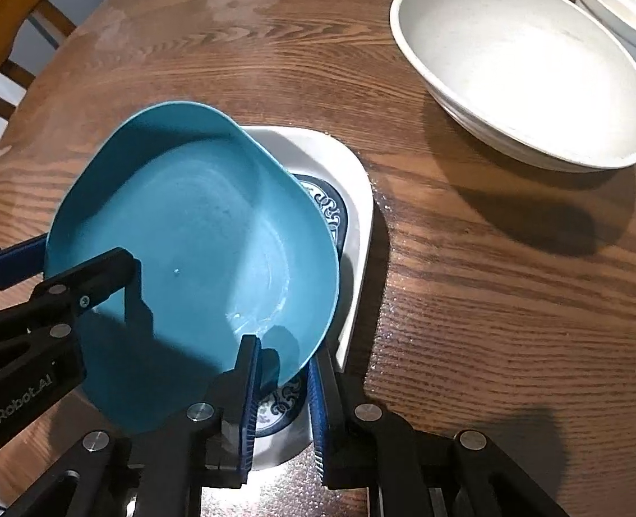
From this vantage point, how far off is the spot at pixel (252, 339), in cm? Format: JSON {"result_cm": 11.3}
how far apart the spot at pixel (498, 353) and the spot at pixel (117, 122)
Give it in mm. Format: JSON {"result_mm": 284}
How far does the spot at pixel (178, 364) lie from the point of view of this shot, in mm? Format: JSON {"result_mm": 131}
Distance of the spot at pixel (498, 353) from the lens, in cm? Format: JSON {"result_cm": 13.1}
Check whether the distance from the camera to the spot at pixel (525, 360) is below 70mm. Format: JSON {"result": false}
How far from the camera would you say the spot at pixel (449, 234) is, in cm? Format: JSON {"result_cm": 15.1}
